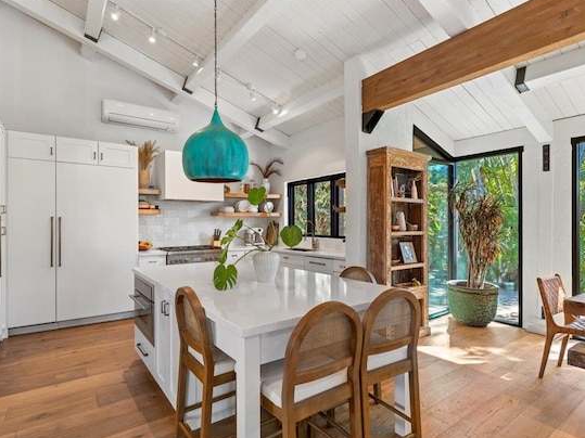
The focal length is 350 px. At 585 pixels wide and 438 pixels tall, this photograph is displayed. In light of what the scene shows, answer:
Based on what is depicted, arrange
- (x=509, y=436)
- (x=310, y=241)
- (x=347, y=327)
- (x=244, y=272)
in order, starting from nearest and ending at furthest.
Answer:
(x=347, y=327) < (x=509, y=436) < (x=244, y=272) < (x=310, y=241)

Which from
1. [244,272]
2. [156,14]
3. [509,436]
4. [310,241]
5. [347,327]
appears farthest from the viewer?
[310,241]

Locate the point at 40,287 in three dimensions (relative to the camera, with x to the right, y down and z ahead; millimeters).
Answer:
(-2747, 755, 3748)

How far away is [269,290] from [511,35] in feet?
7.69

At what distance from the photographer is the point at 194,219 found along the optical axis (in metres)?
5.35

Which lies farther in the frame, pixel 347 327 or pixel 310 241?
pixel 310 241

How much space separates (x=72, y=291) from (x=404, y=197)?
3.90 metres

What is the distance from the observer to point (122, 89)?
15.7ft

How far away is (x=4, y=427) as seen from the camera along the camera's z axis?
207 centimetres

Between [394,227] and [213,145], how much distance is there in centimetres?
230

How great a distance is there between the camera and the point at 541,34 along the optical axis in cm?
222

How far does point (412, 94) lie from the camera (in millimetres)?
3016

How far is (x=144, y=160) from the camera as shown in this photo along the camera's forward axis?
15.5 ft

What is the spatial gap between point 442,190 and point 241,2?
3.42 metres

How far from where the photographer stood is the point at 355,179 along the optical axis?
357 cm

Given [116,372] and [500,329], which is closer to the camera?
[116,372]

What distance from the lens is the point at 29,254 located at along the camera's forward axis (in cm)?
370

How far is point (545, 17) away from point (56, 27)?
4.72 meters

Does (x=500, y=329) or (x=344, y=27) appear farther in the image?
(x=500, y=329)

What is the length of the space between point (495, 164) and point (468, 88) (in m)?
1.28

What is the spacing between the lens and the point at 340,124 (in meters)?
4.70

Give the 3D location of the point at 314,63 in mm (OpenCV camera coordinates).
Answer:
(237, -1704, 3807)

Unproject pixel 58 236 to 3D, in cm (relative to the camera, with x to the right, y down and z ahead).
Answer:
(-261, 20, 383)
